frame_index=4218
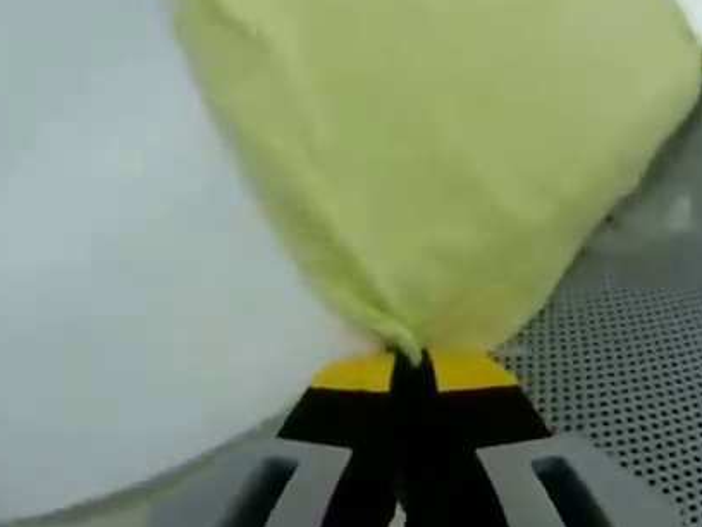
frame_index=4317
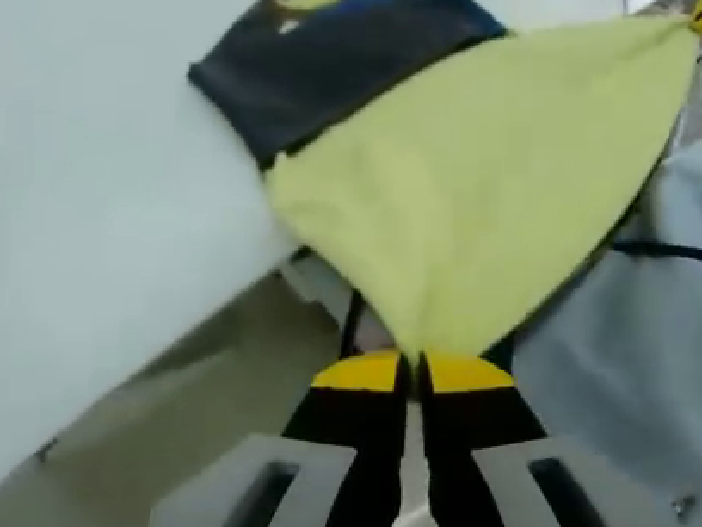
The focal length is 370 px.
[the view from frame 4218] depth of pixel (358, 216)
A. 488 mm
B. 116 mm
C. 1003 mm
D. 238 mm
B
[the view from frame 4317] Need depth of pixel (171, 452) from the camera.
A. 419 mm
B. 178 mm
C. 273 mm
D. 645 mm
C
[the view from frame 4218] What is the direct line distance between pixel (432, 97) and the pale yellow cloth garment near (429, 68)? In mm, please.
12 mm
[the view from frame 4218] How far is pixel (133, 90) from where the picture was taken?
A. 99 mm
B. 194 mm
A
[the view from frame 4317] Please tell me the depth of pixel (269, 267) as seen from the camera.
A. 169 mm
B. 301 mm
B
